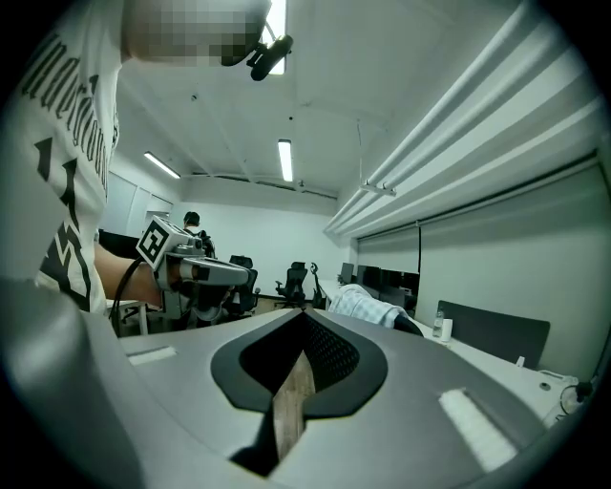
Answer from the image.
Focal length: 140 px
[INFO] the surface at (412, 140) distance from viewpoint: 68.2 centimeters
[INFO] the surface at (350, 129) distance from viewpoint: 196.7 centimeters
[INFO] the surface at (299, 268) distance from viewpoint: 303.8 centimeters
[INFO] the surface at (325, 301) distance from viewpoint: 243.8 centimeters
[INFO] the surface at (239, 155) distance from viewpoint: 293.6 centimeters
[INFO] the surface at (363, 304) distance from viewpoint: 29.8 centimeters
